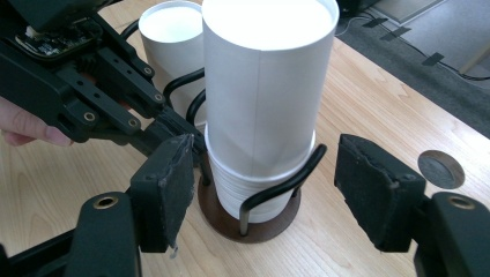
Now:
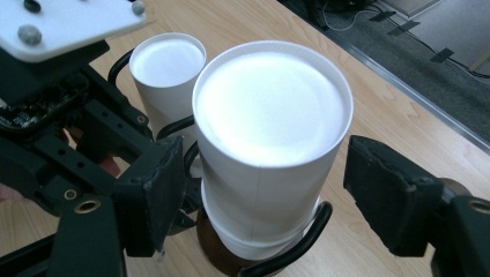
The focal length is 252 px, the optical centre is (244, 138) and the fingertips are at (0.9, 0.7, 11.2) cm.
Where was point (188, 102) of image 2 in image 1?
[191, 60]
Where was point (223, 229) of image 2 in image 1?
[224, 165]
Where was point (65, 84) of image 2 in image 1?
[81, 28]
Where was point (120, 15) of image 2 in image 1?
out of view
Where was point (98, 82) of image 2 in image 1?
[110, 33]
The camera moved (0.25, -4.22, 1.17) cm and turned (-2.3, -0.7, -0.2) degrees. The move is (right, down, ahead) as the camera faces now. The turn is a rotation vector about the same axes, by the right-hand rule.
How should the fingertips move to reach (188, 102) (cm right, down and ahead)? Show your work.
In image 1: (191, 60)
Lens distortion: small
Without the rotation = (191, 60) rotated by (2.3, 0.7, 0.2) degrees = (194, 49)
Disparity in y = 49 - 102 = -53 px
Pixels from centre = 49 - 138 = -89 px
Depth = (focal length × move down - pixels from centre × move ahead) / disparity = (252 × (-4.22) - (-89) × 1.17) / (-53) = (-1063.44 - (-104.13)) / (-53) = -959.31 / (-53) = 18.1 cm
Right of the camera = (x - centre x) × depth / focal length = (188 - 244) × 18.1 / 252 = -4.0 cm
Down from the camera = (y - centre y) × depth / focal length = (102 - 138) × 18.1 / 252 = -2.6 cm
From the fingertips = (right, down, depth) - fingertips = (-4.0, -2.6, 18.1) - (0.9, 0.7, 11.2) = (-4.9, -3.3, 6.9) cm
Between the fingers? no
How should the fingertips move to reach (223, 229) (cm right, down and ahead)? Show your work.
In image 1: (224, 165)
Lens distortion: small
Without the rotation = (224, 165) rotated by (2.3, 0.7, 0.2) degrees = (227, 155)
Disparity in y = 155 - 229 = -74 px
Pixels from centre = 155 - 138 = 17 px
Depth = (focal length × move down - pixels from centre × move ahead) / disparity = (252 × (-4.22) - 17 × 1.17) / (-74) = (-1063.44 - 19.89) / (-74) = -1083.33 / (-74) = 14.6 cm
Right of the camera = (x - centre x) × depth / focal length = (223 - 244) × 14.6 / 252 = -1.2 cm
Down from the camera = (y - centre y) × depth / focal length = (229 - 138) × 14.6 / 252 = 5.3 cm
From the fingertips = (right, down, depth) - fingertips = (-1.2, 5.3, 14.6) - (0.9, 0.7, 11.2) = (-2.1, 4.6, 3.4) cm
Between the fingers? no
